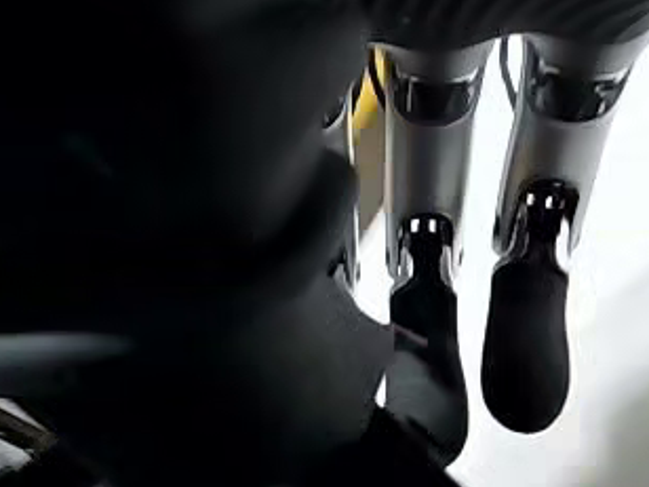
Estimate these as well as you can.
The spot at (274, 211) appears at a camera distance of 0.068 m.
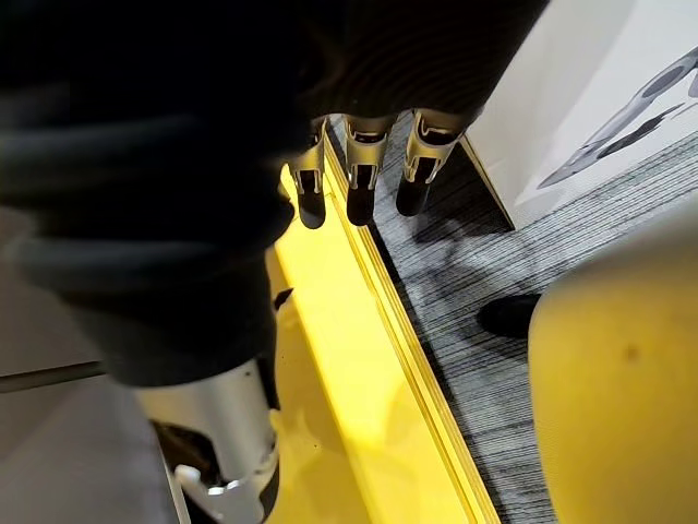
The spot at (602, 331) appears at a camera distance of 0.126 m.
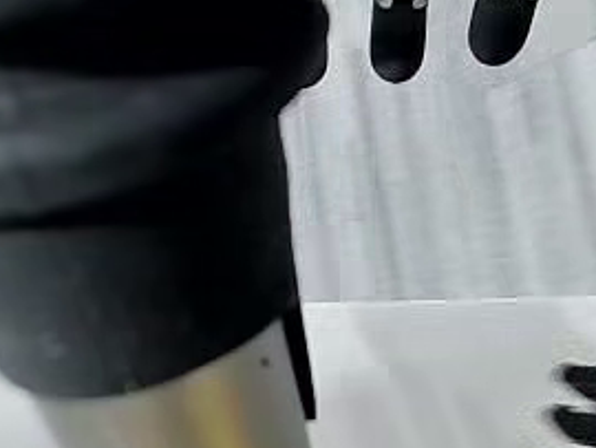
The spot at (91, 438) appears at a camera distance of 0.069 m.
